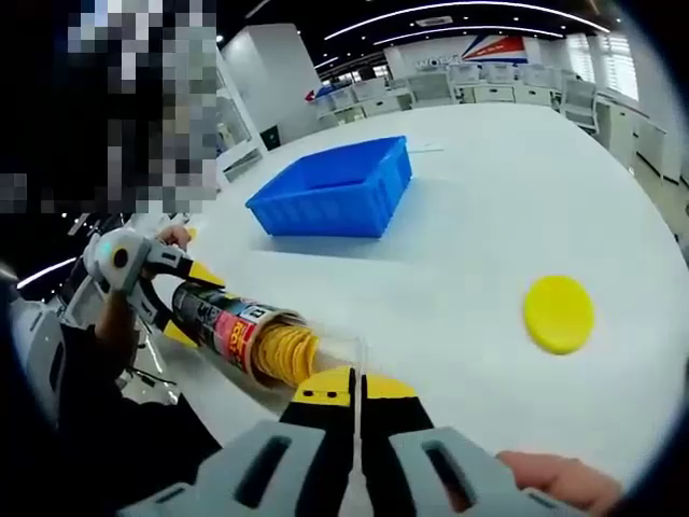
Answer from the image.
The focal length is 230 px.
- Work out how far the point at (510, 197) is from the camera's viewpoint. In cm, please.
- 24.0 centimetres
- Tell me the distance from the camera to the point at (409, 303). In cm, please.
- 19.5 centimetres
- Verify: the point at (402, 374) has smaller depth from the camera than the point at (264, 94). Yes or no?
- Yes
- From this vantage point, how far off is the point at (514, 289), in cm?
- 16.2 centimetres
